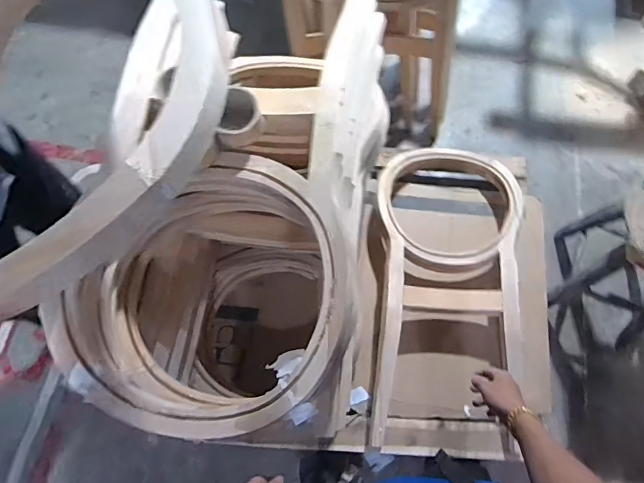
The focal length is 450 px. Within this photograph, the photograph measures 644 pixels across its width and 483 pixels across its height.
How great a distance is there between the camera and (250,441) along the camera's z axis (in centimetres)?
124.5

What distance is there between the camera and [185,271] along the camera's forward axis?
1.024 metres

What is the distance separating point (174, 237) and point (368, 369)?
2.281ft

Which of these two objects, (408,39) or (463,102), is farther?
(463,102)

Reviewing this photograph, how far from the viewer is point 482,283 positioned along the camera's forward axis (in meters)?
1.273

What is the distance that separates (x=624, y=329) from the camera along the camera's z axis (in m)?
1.336

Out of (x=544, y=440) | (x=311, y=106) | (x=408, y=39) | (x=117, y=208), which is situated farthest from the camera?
(x=408, y=39)

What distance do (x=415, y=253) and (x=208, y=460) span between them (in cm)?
90.9

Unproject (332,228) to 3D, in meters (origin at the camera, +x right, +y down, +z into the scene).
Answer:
(0.022, -0.020, 0.711)

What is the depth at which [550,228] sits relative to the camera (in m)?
1.603

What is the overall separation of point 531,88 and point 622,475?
145.4cm

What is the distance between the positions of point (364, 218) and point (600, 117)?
111.2 centimetres

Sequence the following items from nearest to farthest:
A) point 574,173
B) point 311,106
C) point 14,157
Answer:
point 311,106, point 14,157, point 574,173

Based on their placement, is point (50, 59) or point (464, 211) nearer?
point (464, 211)

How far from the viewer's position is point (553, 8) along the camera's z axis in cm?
179.7

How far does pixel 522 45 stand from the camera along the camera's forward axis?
5.848 feet

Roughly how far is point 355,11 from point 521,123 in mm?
1068

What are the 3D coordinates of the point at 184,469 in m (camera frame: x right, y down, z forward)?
(-0.403, 0.691, 1.432)

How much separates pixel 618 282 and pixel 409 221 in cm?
77.3

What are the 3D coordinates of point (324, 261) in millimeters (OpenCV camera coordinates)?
(9, 31, 711)

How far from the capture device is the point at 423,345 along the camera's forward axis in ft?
4.458

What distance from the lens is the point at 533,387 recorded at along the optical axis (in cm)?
126.6

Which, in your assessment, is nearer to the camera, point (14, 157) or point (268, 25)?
point (14, 157)
